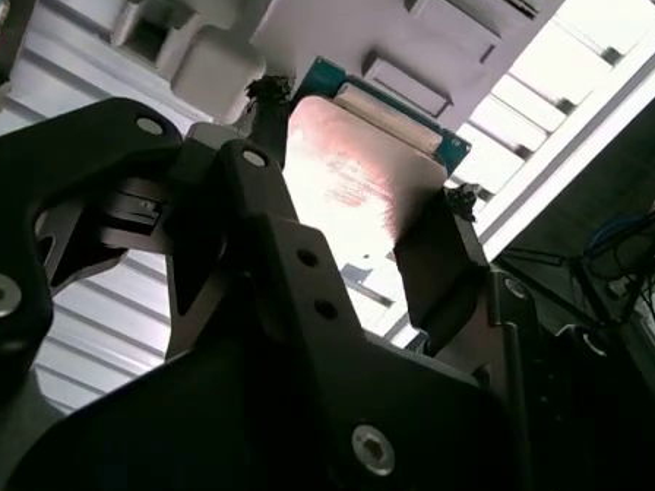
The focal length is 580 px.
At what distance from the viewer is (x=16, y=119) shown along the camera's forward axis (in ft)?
1.265

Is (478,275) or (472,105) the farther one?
(472,105)

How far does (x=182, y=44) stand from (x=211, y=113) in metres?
0.124

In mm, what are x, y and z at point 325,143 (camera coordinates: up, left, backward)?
(24, 1, -136)

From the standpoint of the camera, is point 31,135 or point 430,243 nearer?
point 31,135

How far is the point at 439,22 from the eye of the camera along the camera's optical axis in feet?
1.076

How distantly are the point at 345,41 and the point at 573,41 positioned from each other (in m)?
0.140

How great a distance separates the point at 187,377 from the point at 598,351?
80 millimetres

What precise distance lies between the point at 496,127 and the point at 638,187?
1133 mm

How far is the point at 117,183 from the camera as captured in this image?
3.78 inches

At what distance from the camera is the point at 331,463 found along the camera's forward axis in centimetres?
6.0

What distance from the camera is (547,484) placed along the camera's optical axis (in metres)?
0.072

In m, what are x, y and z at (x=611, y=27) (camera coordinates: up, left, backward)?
(0.132, -0.172, -0.344)

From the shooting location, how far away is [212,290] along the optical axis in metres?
0.097

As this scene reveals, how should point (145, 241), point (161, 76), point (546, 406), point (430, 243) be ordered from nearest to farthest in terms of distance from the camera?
point (546, 406) → point (145, 241) → point (430, 243) → point (161, 76)

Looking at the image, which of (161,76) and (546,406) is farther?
(161,76)

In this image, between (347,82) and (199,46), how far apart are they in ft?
0.332

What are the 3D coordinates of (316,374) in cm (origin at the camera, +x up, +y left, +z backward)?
(-1.5, 0.1, -6.9)

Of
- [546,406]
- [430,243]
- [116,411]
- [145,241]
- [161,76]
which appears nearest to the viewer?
[116,411]

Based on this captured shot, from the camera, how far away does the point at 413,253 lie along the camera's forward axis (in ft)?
0.489

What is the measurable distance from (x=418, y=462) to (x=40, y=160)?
0.067 metres

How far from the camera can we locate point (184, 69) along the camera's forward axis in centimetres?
21.6

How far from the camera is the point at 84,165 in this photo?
0.088m
